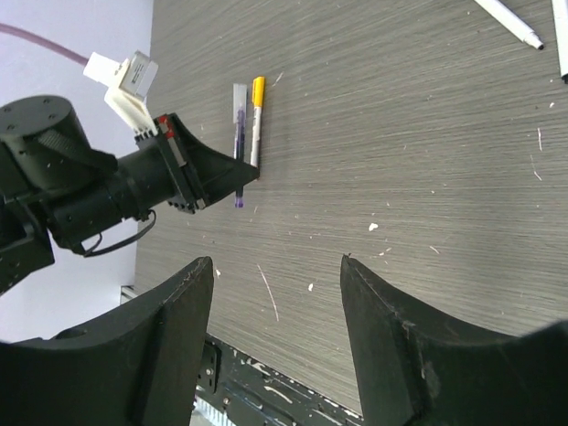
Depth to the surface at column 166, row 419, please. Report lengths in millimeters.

~89 mm.

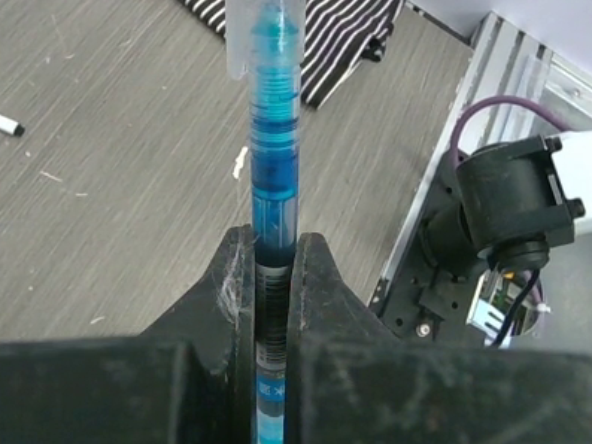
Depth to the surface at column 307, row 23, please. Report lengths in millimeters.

~553 mm.

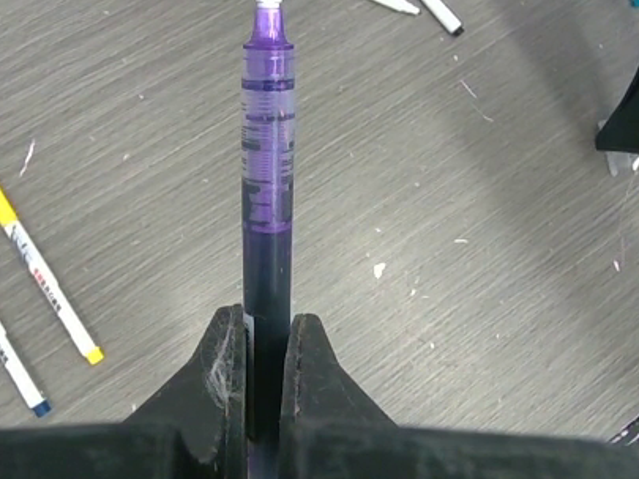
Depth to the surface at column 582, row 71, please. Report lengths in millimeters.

~492 mm.

